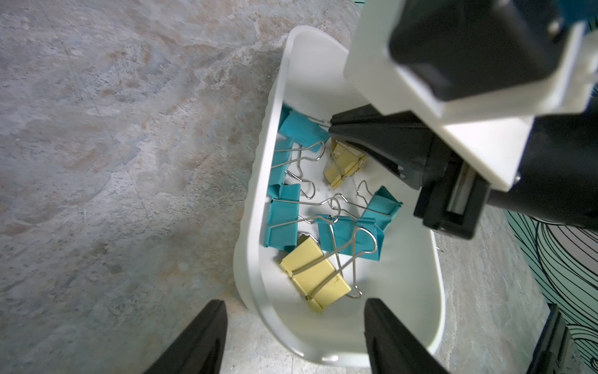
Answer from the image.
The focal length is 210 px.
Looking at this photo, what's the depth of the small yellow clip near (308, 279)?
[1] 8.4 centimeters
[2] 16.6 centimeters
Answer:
2
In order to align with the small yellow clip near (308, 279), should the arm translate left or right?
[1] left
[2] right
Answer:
2
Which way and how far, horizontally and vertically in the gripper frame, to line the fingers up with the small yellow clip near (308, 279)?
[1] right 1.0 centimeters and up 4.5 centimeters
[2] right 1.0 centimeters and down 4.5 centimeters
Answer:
2
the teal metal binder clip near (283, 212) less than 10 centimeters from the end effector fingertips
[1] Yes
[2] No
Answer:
1
